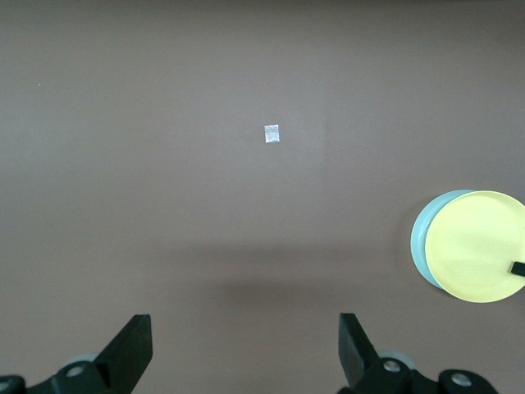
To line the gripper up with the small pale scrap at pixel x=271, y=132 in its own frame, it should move 21 millimetres right and 145 millimetres up.
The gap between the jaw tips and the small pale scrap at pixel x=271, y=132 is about 423 millimetres.
